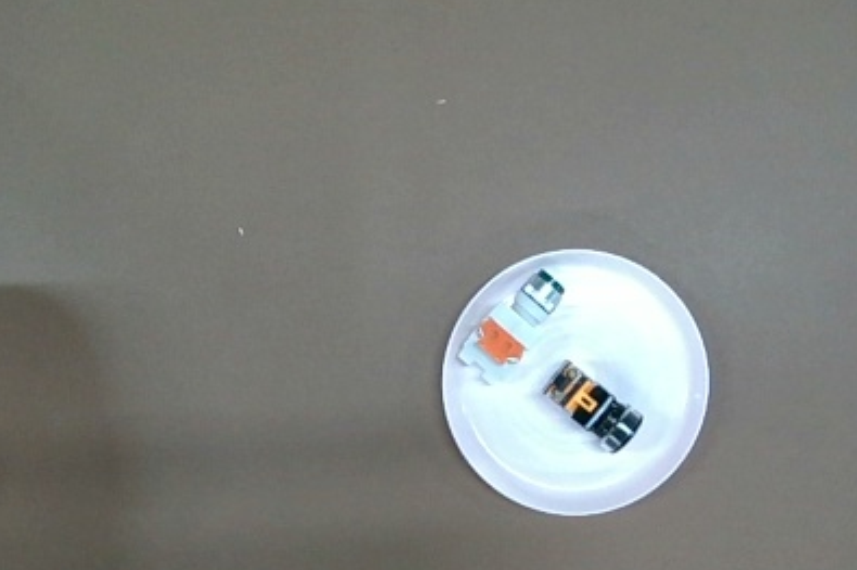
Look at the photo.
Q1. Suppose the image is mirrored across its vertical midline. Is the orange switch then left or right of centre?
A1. left

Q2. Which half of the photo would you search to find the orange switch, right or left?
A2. right

